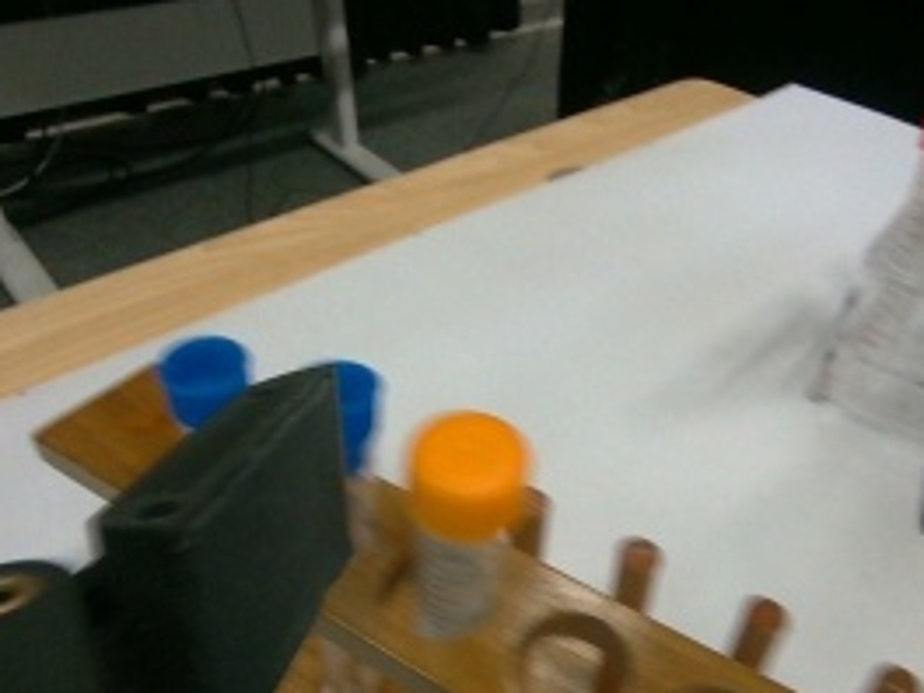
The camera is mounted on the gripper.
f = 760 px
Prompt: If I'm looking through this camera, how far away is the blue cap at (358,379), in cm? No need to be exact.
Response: Around 14 cm

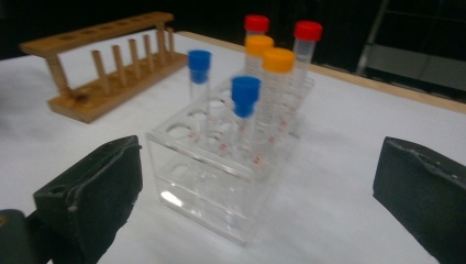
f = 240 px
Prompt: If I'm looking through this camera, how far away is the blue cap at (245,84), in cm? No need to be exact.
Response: Around 12 cm

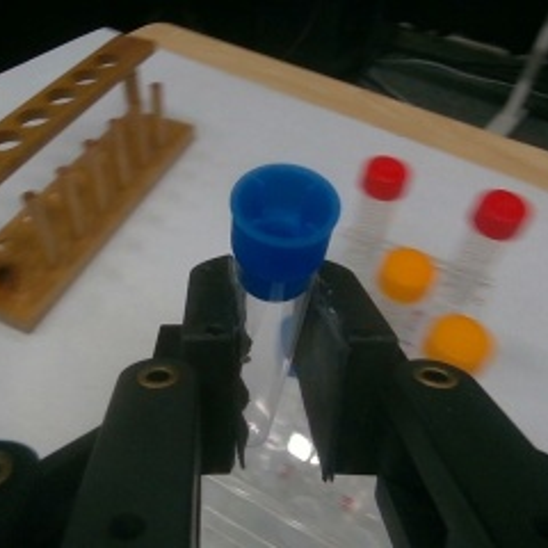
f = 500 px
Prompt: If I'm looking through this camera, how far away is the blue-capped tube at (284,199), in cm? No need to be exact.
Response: Around 6 cm

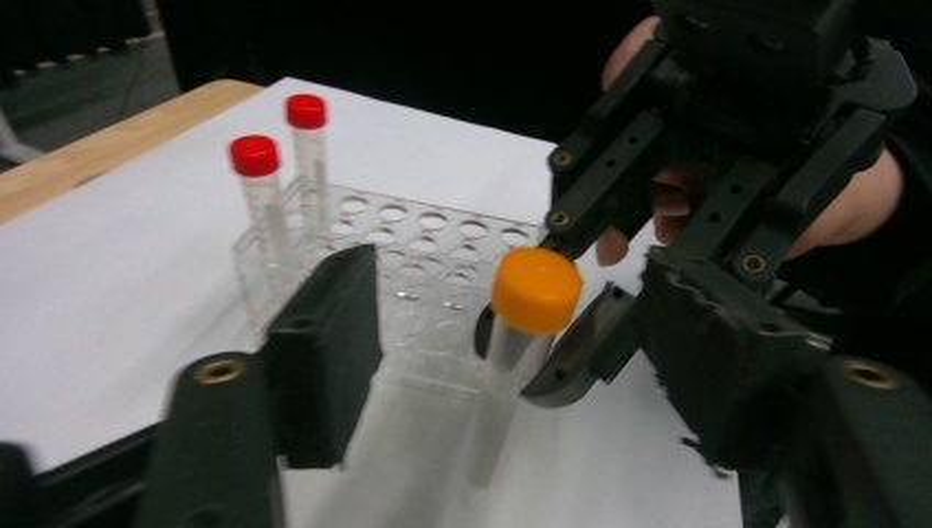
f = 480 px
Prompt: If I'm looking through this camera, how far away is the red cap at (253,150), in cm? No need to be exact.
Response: Around 21 cm

